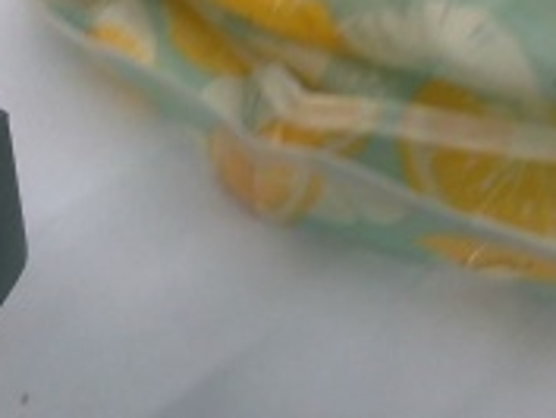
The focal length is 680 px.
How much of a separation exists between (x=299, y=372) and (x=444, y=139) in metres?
0.053

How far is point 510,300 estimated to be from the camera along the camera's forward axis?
0.446 feet

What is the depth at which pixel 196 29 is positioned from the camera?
163mm

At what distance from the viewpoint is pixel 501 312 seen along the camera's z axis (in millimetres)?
135

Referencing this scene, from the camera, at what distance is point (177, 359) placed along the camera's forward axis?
131 millimetres

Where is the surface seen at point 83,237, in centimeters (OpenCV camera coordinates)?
(-4.1, 0.6, 14.4)

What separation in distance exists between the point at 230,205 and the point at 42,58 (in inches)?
2.61

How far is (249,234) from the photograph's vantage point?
0.144 metres

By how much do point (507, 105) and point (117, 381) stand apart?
8.9cm

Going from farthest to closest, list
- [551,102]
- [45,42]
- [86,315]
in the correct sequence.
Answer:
1. [45,42]
2. [86,315]
3. [551,102]

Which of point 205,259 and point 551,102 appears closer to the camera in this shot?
point 551,102

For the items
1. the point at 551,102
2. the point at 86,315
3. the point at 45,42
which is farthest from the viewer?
the point at 45,42

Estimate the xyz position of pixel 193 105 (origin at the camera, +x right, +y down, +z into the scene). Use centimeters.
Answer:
(-1.8, -2.2, 14.5)

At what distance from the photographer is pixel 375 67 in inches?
4.99

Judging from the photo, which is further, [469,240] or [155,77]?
[155,77]

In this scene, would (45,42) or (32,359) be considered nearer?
(32,359)

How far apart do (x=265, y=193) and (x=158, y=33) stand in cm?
5.6

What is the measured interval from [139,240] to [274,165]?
0.115 feet

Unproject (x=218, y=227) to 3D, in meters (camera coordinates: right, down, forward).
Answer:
(-0.013, 0.004, 0.145)

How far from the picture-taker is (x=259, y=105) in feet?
0.461

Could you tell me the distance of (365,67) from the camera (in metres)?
0.127

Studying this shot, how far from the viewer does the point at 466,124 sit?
132mm

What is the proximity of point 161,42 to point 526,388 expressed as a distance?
0.111m
